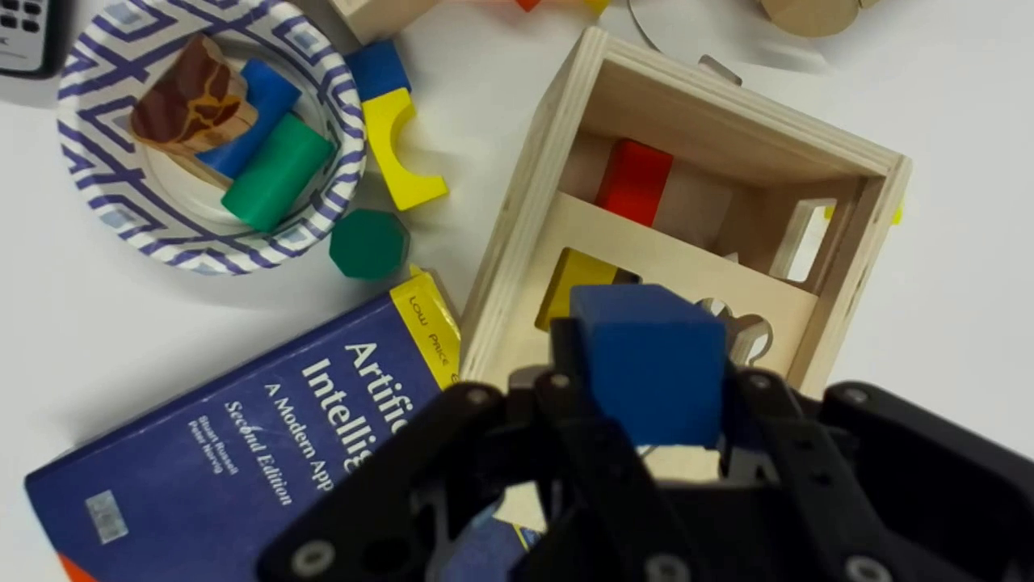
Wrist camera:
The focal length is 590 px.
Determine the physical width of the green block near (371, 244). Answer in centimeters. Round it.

4 centimeters

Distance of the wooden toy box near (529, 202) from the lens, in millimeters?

212 millimeters

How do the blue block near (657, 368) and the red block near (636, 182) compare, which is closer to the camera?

the blue block

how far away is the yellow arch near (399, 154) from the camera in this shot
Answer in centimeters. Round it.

34 centimeters

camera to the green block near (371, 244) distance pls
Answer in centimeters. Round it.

31 centimeters

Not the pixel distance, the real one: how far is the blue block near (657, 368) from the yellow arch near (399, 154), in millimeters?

249 millimeters

